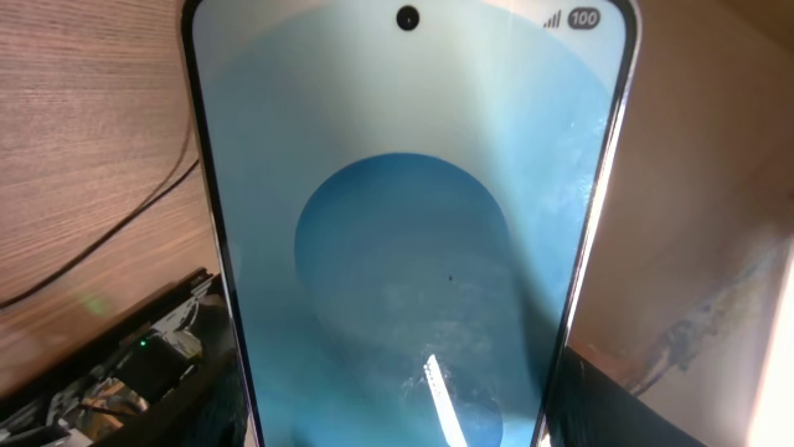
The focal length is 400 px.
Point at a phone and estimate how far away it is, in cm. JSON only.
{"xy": [410, 119], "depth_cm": 7.4}
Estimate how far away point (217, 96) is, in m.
0.075
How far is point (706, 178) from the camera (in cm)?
72.6
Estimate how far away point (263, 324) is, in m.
0.090
